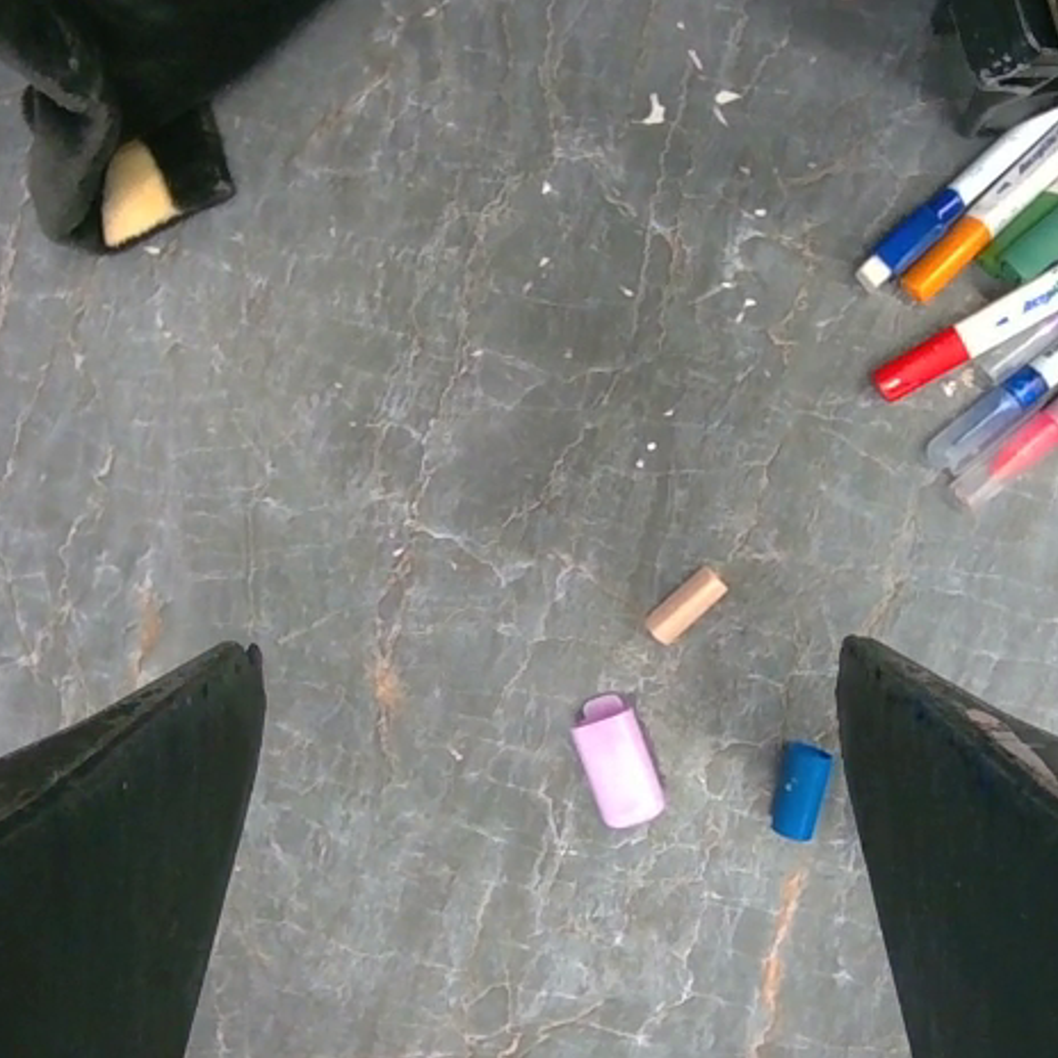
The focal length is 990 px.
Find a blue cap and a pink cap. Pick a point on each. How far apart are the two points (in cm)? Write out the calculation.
Blue cap: pixel (808, 762), depth: about 34.0 cm
Pink cap: pixel (612, 749), depth: about 34.5 cm
Difference in the image plane: about 6.8 cm
Depth difference = 34.5 - 34.0 = 0.5 cm
Distance = sqrt(difference in the image plane^2 + depth difference^2) = sqrt(6.8^2 + 0.5^2) = 6.8 cm
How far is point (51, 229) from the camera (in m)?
0.352
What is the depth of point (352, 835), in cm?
38.1
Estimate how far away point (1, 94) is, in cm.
38.6
